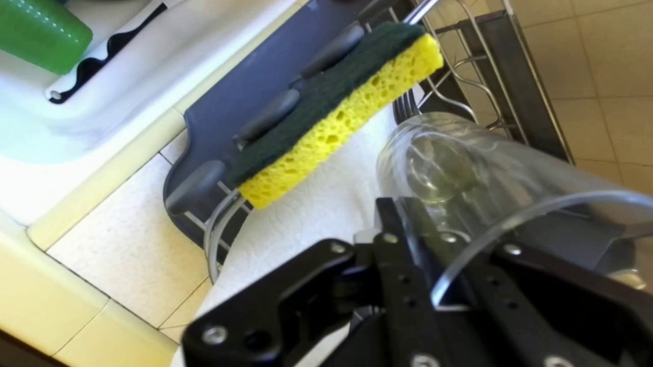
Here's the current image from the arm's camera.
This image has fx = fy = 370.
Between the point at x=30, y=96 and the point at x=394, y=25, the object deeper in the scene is the point at x=30, y=96.
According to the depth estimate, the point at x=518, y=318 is 83 millimeters from the camera.
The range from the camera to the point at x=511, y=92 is 371 millimeters.
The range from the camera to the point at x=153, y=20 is 441 millimeters.
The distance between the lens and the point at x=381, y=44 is 175 millimeters.
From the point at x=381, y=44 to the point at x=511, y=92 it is 252 millimeters.
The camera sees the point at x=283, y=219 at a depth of 219 millimeters.
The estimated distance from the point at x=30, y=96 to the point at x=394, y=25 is 406 millimeters.
